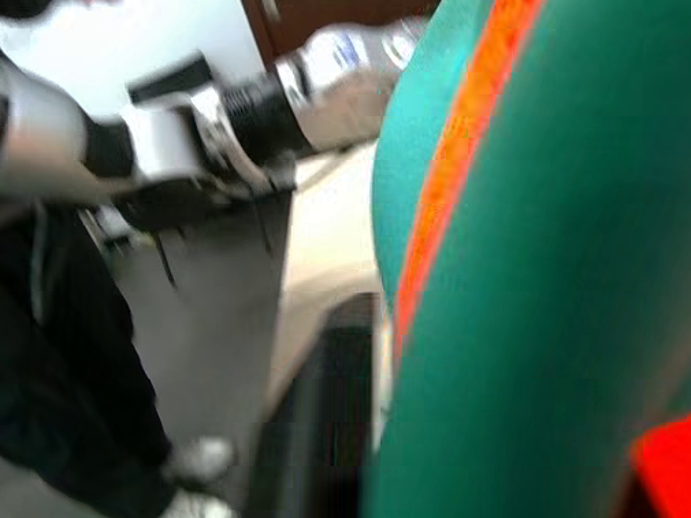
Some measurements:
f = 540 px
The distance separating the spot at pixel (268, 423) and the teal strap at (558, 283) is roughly 3.9 centimeters.
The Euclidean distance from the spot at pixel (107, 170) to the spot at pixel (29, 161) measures 4.1 centimeters.
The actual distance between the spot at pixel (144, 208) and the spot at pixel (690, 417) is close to 34.1 centimeters.
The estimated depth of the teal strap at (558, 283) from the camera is 4.9 centimeters.
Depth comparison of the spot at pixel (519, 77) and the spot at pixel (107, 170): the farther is the spot at pixel (107, 170).
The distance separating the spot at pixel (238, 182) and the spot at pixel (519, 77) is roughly 33.2 centimeters.
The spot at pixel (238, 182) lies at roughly 36.9 centimeters from the camera.
